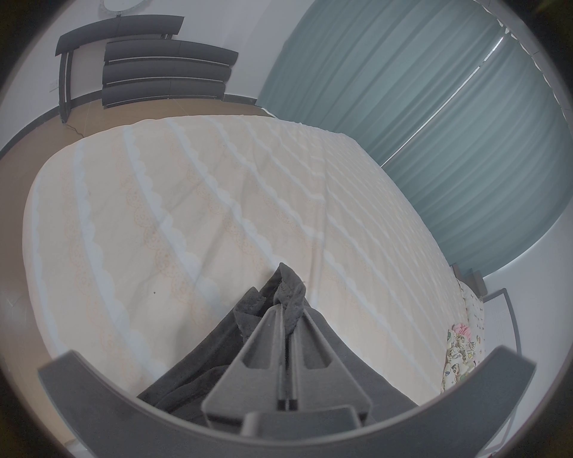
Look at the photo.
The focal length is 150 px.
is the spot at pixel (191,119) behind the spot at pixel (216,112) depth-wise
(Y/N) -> N
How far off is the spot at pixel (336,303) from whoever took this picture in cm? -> 18.5
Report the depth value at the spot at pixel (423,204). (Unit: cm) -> 111.7
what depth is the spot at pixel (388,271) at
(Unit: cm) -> 28.7
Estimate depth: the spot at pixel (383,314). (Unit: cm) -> 21.5
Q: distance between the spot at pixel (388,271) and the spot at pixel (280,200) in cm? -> 27.0
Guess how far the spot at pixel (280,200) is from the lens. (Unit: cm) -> 23.7
